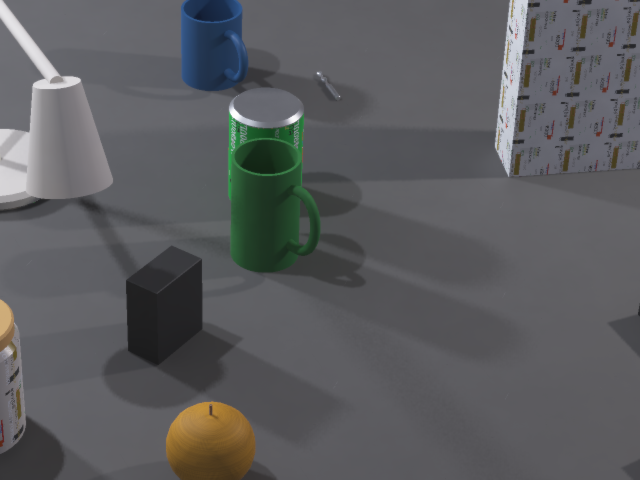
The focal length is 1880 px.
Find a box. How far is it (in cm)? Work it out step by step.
Pixel: (164, 304)
Opposite edges: (164, 251), (164, 359)
Size in the image = 359 - 251 = 108 px
Actual size ≈ 9.7 cm
Depth = focal length * actual size / size in the image = 1880 * 9.7 / 108 = 168.9 cm
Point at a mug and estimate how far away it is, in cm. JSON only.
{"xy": [212, 44], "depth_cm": 204.7}
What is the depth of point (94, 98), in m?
2.059
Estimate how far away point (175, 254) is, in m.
1.687
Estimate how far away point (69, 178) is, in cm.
156.3
